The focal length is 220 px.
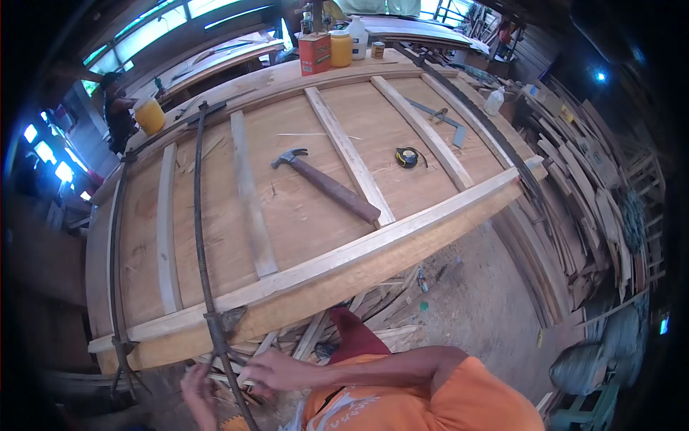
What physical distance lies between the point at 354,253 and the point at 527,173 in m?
0.720

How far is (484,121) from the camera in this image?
0.691m

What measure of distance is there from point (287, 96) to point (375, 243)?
658 mm

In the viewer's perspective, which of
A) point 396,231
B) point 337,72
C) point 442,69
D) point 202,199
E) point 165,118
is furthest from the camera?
point 442,69

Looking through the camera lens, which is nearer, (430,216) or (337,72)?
(430,216)

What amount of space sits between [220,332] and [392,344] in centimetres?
131.8

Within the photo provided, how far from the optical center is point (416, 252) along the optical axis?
1.712ft

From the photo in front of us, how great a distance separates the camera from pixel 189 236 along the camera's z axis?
1.625 feet

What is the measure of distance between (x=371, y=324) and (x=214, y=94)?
5.911 ft

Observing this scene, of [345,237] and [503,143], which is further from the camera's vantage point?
[503,143]

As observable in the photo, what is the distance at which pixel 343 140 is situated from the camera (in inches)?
23.55

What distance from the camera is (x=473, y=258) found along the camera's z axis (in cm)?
166.2

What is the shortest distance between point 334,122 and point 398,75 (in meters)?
0.524

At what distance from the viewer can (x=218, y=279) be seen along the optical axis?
0.470 m

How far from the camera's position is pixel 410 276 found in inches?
62.61

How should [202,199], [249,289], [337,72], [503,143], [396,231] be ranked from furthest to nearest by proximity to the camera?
[337,72]
[503,143]
[202,199]
[396,231]
[249,289]

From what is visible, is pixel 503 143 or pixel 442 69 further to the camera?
pixel 442 69

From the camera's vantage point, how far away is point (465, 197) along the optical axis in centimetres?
54.8

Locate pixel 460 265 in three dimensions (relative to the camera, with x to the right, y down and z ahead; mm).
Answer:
(964, 303, 1637)

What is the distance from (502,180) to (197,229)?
2.988 ft

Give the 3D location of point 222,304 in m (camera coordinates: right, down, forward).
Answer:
(-0.265, 0.162, 0.404)

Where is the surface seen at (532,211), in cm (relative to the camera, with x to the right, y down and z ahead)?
(170.5, -15.8, 146.2)

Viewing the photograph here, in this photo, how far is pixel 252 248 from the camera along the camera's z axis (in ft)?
1.541
